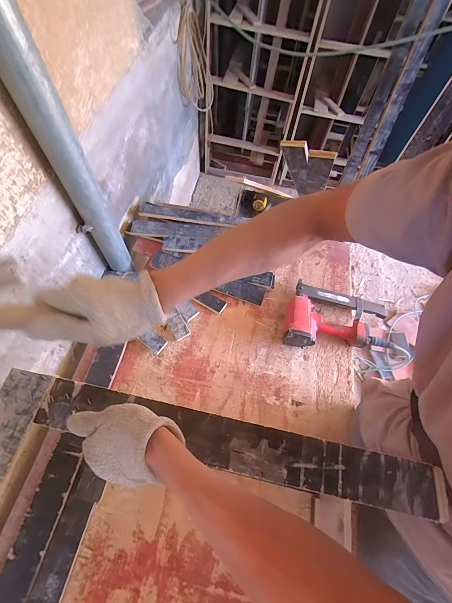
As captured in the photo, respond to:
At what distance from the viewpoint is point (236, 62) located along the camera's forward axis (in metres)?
1.475

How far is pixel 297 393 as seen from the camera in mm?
788

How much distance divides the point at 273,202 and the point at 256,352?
677mm

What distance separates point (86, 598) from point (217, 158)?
228.1 cm

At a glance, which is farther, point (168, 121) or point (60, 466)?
point (168, 121)

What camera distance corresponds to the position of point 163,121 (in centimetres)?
117.8

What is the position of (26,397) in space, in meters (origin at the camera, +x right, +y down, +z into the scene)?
(-0.269, 0.130, 0.370)

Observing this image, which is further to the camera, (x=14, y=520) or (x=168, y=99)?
(x=168, y=99)

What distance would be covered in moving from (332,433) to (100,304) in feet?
2.339

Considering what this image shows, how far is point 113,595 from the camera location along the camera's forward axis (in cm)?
57.3

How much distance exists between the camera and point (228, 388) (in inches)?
30.71

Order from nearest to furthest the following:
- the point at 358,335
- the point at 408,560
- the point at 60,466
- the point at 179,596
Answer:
the point at 408,560 → the point at 179,596 → the point at 60,466 → the point at 358,335

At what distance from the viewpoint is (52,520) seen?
612 millimetres

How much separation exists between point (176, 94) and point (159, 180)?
0.403m

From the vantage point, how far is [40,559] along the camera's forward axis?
1.897 ft

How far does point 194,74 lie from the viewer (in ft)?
4.566

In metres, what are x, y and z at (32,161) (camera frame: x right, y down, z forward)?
(-0.397, -0.286, 0.564)

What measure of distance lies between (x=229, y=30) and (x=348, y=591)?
6.040 feet

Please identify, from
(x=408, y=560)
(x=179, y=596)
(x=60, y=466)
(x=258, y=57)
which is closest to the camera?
(x=408, y=560)

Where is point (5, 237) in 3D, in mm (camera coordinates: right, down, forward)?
(-430, -125, 536)

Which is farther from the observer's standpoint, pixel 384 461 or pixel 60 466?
pixel 60 466

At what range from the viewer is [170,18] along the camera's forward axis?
1.084 metres

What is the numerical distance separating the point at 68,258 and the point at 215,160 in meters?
1.689
